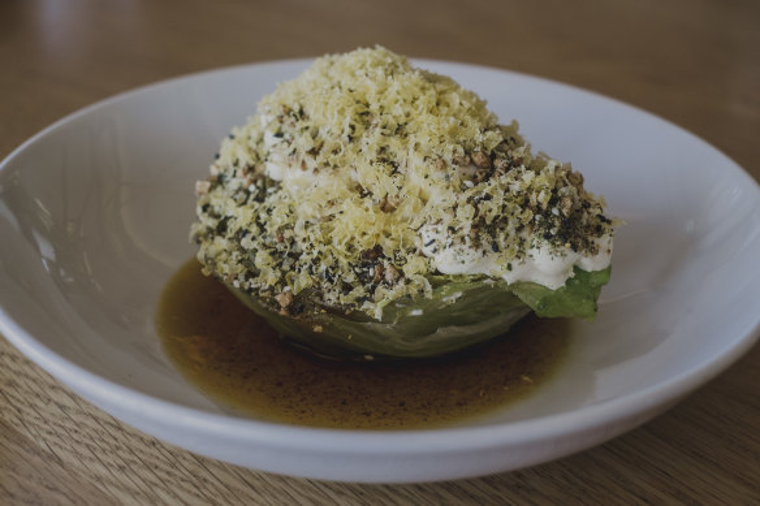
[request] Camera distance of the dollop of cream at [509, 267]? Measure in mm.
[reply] around 352 mm
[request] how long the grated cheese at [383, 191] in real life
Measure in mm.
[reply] around 119 mm
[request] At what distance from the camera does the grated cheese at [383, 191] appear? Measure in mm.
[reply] around 371 mm
